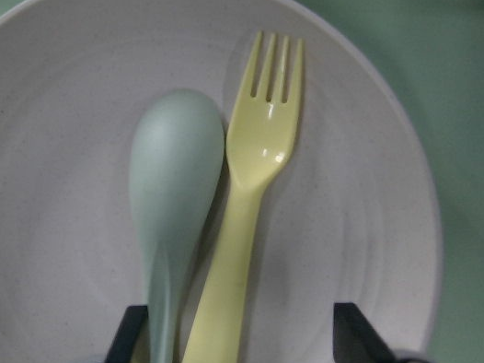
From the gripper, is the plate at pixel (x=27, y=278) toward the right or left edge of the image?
left
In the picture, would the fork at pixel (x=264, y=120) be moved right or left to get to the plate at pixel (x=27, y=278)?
left
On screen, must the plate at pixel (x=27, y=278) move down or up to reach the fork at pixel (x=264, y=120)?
up
